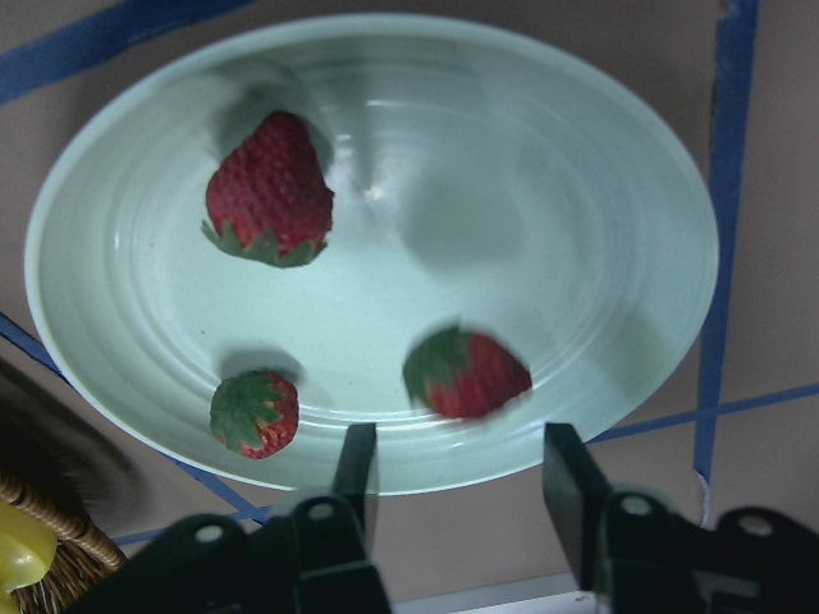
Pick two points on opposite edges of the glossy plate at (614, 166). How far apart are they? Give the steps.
Actual span ≈ 17.9 cm
Opposite edges: (28, 237), (717, 270)
Span in pixels = √((717 - 28)² + (270 - 237)²) = 690 px
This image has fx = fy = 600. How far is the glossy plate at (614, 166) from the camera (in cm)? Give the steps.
Depth = focal length · actual span / span in pixels = 600 · 17.9 / 690 = 15.6 cm
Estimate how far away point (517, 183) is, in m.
0.164
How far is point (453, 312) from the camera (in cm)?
20.2
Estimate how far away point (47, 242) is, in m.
0.146
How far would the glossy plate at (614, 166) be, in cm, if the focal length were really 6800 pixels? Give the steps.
Depth = focal length · actual span / span in pixels = 6800 · 17.9 / 690 = 176.4 cm
